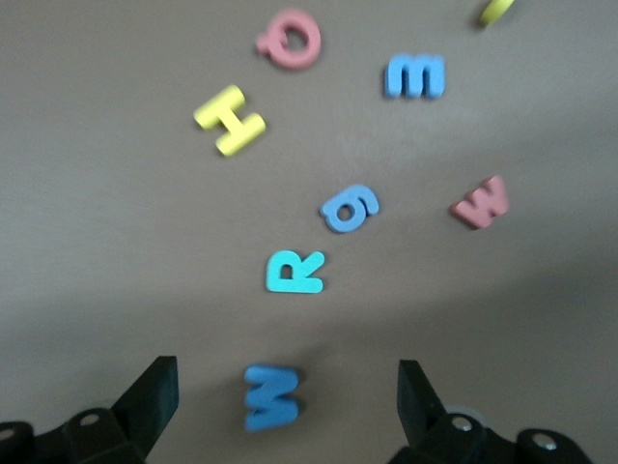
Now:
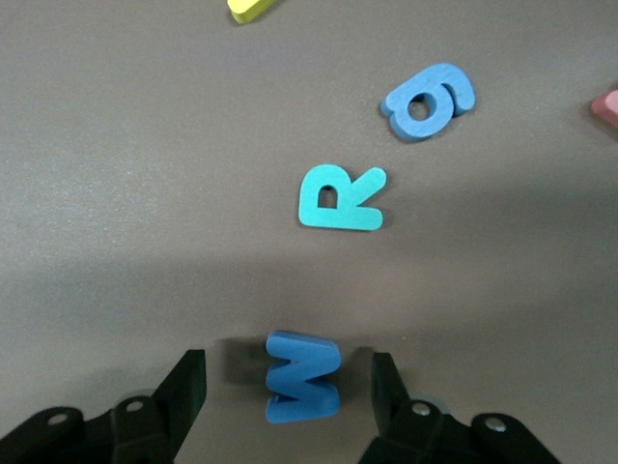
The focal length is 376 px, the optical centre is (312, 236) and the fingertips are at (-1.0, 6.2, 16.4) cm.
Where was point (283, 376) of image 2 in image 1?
[257, 396]
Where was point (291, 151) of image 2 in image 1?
[260, 240]
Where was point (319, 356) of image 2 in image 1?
[283, 380]
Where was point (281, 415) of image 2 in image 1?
[255, 425]
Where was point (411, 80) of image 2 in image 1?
[338, 195]
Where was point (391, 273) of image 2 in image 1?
[330, 320]
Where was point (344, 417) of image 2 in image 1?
[301, 423]
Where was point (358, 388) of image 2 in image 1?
[310, 401]
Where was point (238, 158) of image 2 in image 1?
[224, 245]
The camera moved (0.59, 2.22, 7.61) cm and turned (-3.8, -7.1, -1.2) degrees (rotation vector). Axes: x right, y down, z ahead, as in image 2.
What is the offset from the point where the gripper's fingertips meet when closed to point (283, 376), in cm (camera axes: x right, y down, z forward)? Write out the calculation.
In image 1: (257, 396)
Lens distortion: small
With the camera's turn undone = (257, 396) rotated by (3.8, 7.1, 1.2) degrees = (302, 365)
Disparity in x = 302 − 283 = 19 px
Pixels from centre = 302 − 312 = -10 px
Depth = (focal length × move right − pixels from centre × move ahead) ÷ disparity = (376 × 0.59 − (-10) × 7.61) ÷ 19 = (221.84 − (-76.1)) ÷ 19 = 297.94 ÷ 19 = 15.7 cm
Right of the camera = (x − centre x) × depth ÷ focal length = (283 − 312) × 15.7 ÷ 376 = -1.2 cm
Down from the camera = (y − centre y) × depth ÷ focal length = (376 − 236) × 15.7 ÷ 376 = 5.8 cm
From the fingertips = (right, down, depth) − fingertips = (-1.2, 5.8, 15.7) − (-1.0, 6.2, 16.4) = (-0.2, -0.4, -0.7) cm
Between the fingers? yes
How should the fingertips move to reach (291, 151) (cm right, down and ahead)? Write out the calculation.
In image 1: (260, 240)
Lens distortion: small
With the camera's turn undone = (260, 240) rotated by (3.8, 7.1, 1.2) degrees = (307, 214)
Disparity in y = 214 − 151 = 63 px
Pixels from centre = 214 − 236 = -22 px
Depth = (focal length × move down − pixels from centre × move ahead) ÷ disparity = (376 × 2.22 − (-22) × 7.61) ÷ 63 = (834.72 − (-167.42)) ÷ 63 = 1002.14 ÷ 63 = 15.9 cm
Right of the camera = (x − centre x) × depth ÷ focal length = (291 − 312) × 15.9 ÷ 376 = -0.9 cm
Down from the camera = (y − centre y) × depth ÷ focal length = (151 − 236) × 15.9 ÷ 376 = -3.6 cm
From the fingertips = (right, down, depth) − fingertips = (-0.9, -3.6, 15.9) − (-1.0, 6.2, 16.4) = (0.1, -9.8, -0.5) cm
Between the fingers? no
